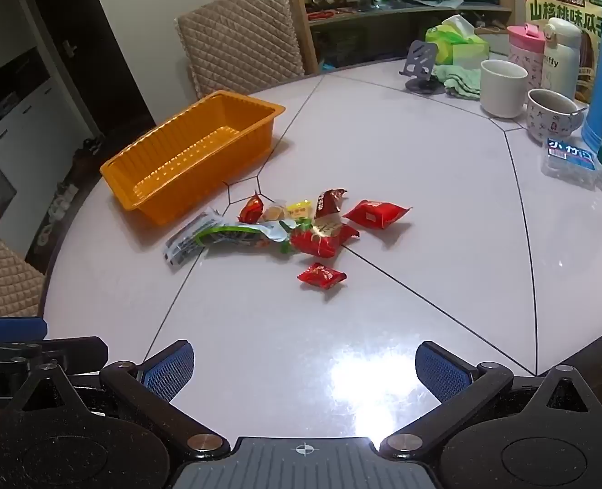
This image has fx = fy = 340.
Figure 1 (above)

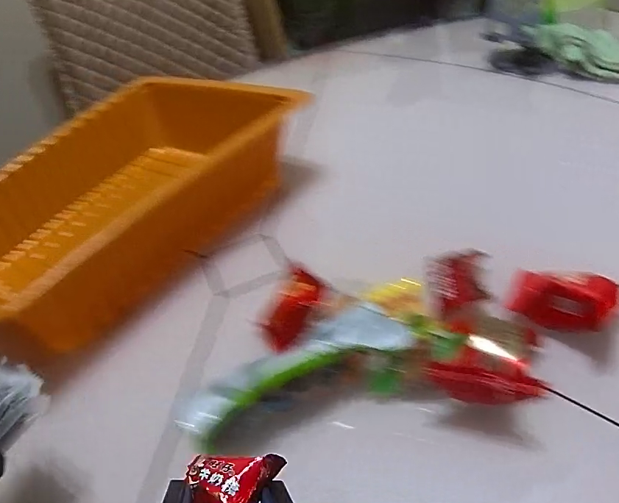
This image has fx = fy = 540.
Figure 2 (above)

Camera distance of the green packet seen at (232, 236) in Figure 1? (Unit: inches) 15.4 inches
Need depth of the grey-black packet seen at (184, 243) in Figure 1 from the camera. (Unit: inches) 15.7 inches
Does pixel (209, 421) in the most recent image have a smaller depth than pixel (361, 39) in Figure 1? yes
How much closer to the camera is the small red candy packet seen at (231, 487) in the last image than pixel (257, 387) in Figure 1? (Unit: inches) 6.3 inches
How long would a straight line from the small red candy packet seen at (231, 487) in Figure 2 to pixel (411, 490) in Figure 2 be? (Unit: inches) 4.8 inches
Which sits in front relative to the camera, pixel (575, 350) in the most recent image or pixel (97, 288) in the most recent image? pixel (575, 350) in the most recent image
